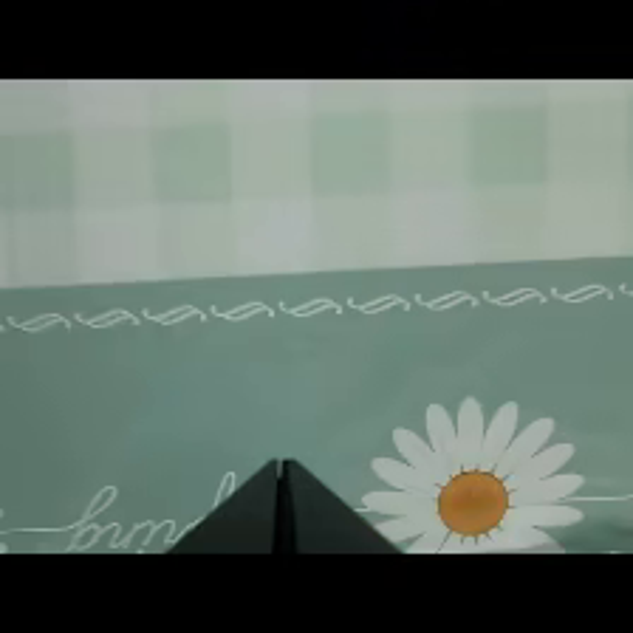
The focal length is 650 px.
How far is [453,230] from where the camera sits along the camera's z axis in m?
0.346

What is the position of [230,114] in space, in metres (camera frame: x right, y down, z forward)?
(-0.023, -0.124, 0.338)

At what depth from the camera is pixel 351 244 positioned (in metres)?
0.346

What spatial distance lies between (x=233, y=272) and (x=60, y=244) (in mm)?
92

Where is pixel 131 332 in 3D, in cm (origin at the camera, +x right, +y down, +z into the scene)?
(-7.7, -1.1, 34.9)

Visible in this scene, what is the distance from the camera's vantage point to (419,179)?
0.344 meters

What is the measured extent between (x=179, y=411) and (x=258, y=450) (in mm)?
49

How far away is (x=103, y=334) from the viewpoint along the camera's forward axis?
1.147 ft

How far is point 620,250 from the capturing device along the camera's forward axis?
35.0 cm

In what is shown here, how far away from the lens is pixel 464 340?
0.350 meters

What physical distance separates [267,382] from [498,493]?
0.470 ft

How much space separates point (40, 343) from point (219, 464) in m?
0.117

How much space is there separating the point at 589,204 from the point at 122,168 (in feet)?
0.812

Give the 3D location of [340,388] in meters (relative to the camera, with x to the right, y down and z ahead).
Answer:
(0.036, 0.020, 0.354)

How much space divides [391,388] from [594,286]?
4.74 inches

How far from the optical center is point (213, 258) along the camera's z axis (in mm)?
346

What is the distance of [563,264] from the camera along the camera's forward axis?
34.7 centimetres

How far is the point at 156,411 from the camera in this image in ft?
1.164
